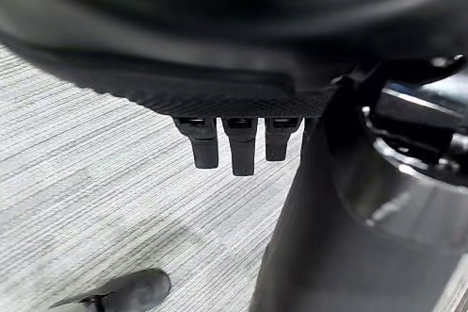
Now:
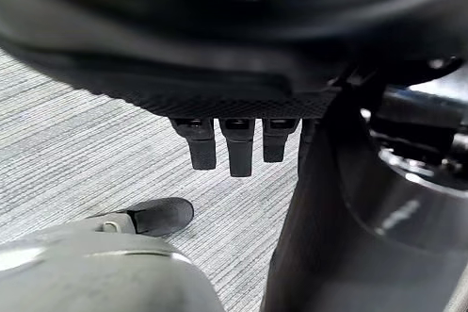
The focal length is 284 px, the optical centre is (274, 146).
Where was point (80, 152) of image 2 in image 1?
[44, 232]
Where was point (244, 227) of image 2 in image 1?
[228, 298]
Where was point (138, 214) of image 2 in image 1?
[107, 298]
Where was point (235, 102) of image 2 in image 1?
on the gripper
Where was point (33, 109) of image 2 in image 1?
out of view
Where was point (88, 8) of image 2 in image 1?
on the gripper
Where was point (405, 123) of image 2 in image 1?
on the gripper
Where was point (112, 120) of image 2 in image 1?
[80, 193]
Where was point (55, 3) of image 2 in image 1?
on the gripper
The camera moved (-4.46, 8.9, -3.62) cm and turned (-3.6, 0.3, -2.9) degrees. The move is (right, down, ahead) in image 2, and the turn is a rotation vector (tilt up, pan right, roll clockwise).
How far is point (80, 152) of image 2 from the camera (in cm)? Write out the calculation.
In image 1: (44, 232)
Lens distortion: small
Corrected for the turn = (44, 232) rotated by (3.6, -0.3, 2.9) degrees = (42, 202)
Disparity in y = 202 - 152 = 50 px
Pixels from centre = 202 - 146 = 56 px
Depth = (focal length · move down - pixels from centre · move ahead) / disparity = (284 · 8.9 - 56 · (-3.62)) / 50 = (2527.6 - (-202.72)) / 50 = 2730.32 / 50 = 54.6 cm
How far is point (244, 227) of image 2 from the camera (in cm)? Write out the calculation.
In image 1: (228, 298)
Lens distortion: small
Corrected for the turn = (228, 298) rotated by (3.6, -0.3, 2.9) degrees = (221, 273)
Disparity in y = 273 - 227 = 46 px
Pixels from centre = 273 - 146 = 127 px
Depth = (focal length · move down - pixels from centre · move ahead) / disparity = (284 · 8.9 - 127 · (-3.62)) / 46 = (2527.6 - (-459.74)) / 46 = 2987.34 / 46 = 64.9 cm
